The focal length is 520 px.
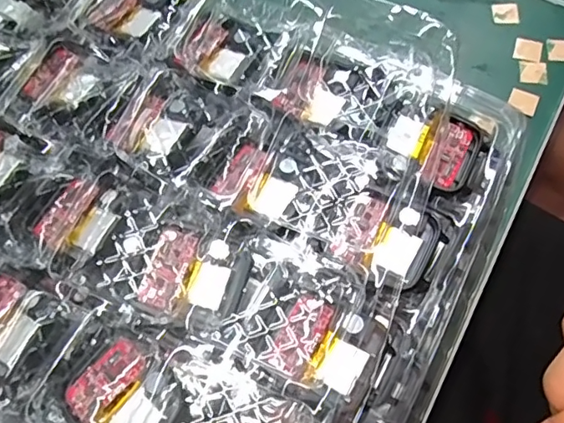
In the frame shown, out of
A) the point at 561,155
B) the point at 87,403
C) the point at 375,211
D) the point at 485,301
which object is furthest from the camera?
the point at 561,155

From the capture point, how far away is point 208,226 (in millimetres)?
207

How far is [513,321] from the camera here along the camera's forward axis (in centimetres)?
46.3

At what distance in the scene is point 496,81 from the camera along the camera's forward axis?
292 mm

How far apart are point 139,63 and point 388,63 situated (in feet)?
0.356

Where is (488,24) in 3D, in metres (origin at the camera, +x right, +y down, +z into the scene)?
(0.124, -0.112, 0.308)

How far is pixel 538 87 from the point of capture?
28.9 cm

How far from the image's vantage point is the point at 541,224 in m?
0.525

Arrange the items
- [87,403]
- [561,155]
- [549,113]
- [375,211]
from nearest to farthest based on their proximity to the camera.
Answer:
[87,403], [375,211], [549,113], [561,155]

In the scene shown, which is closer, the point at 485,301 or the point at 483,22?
the point at 483,22

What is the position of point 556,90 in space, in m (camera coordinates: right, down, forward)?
(0.156, -0.069, 0.289)

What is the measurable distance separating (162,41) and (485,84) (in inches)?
7.10

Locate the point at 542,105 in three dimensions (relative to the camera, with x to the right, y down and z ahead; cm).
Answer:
(14.6, -5.9, 28.6)

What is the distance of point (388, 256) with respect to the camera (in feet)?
0.680

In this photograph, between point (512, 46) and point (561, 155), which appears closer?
point (512, 46)

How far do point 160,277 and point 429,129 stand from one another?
0.128 meters

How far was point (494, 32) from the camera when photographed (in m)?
0.307

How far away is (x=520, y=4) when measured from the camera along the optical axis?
0.311 meters

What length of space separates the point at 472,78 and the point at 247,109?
6.06 inches

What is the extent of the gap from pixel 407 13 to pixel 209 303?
141 mm

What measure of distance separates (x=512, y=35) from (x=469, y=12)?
30 mm

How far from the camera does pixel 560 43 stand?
29.7 cm

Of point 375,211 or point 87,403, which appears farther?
point 375,211
